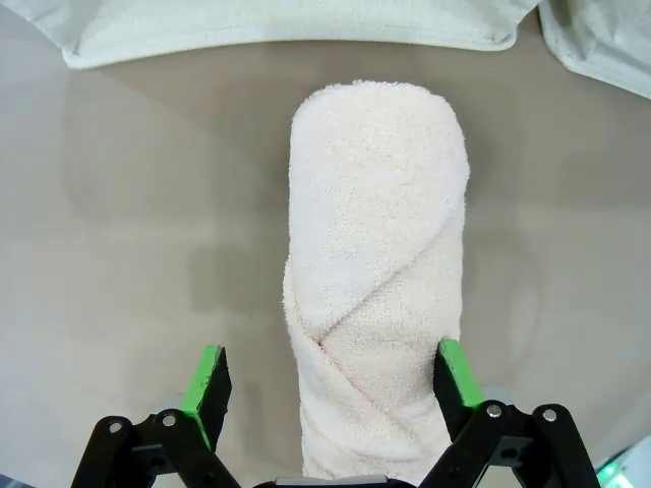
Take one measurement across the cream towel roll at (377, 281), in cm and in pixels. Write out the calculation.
Actual span ≈ 7.2 cm
Opposite edges: (283, 276), (461, 286)
Span in the image = √((461 − 283)² + (286 − 276)²) = 178 px
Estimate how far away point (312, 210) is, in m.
0.133
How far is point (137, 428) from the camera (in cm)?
9.1
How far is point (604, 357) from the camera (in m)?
0.204
